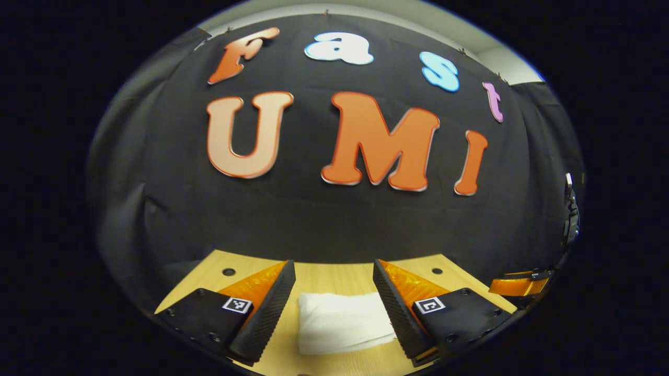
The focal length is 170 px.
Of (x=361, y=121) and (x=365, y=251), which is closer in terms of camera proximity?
(x=361, y=121)

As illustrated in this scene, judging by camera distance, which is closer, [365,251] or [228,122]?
[228,122]

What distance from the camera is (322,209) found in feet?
1.213

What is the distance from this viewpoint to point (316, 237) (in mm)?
399

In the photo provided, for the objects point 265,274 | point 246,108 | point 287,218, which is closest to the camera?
point 265,274

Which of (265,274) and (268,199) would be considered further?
(268,199)

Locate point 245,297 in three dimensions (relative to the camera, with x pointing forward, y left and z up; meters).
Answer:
(0.073, 0.056, -0.076)

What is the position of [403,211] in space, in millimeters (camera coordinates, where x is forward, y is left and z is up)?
(398, -176, -58)

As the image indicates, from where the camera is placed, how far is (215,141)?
282mm

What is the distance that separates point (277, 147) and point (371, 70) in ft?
0.914

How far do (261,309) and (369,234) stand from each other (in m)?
0.375

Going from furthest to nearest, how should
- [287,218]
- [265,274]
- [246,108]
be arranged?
[287,218] > [246,108] > [265,274]

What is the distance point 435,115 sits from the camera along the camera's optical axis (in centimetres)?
31.5

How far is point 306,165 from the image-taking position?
336 mm

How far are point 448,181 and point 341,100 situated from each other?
362 millimetres

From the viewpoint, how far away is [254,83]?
24.7 cm

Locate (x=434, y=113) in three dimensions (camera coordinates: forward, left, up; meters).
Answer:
(0.313, -0.243, 0.215)

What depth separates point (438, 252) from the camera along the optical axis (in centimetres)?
48.8

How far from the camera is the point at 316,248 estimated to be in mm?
414

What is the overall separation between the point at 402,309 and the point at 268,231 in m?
0.371

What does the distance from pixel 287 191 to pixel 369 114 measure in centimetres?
25.3

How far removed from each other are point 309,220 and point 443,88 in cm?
52.2

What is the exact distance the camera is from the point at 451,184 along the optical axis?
386 millimetres
